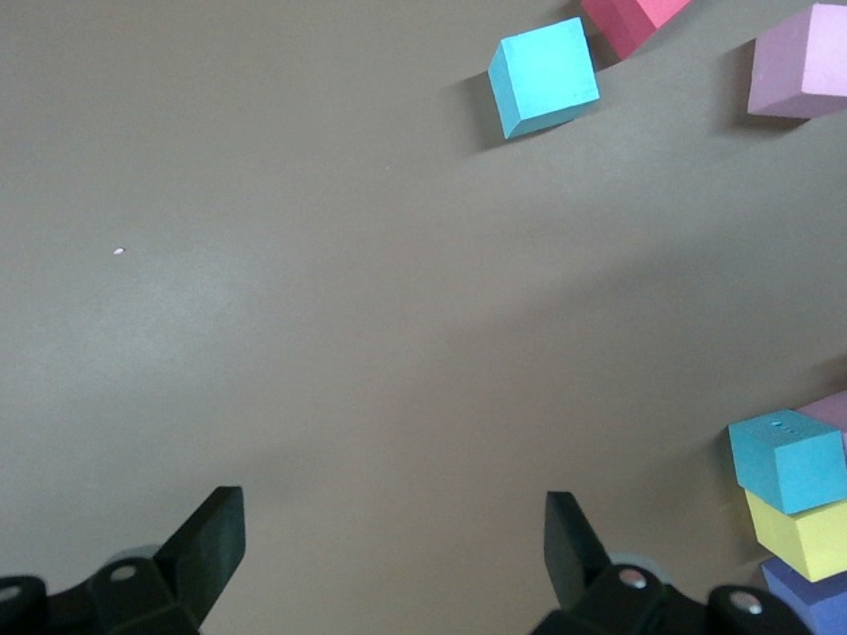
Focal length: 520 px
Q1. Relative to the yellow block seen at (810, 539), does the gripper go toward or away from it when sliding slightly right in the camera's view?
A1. toward

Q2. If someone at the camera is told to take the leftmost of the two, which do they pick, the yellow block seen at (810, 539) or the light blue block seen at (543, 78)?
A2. the light blue block

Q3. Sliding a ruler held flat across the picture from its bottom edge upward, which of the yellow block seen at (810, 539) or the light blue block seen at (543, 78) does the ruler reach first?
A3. the yellow block

